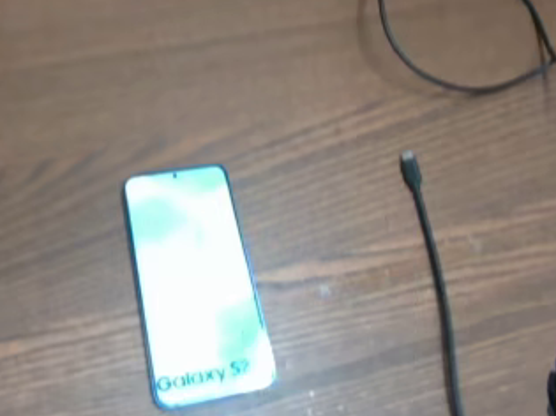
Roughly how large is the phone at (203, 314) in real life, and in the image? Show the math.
Actual size ≈ 15.5 cm
Endpoints: (182, 170), (216, 397)
Size in pixels = √((216 − 182)² + (397 − 170)²) = 230 px
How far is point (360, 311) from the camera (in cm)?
39.1
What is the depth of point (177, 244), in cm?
38.8
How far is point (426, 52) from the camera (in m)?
0.519
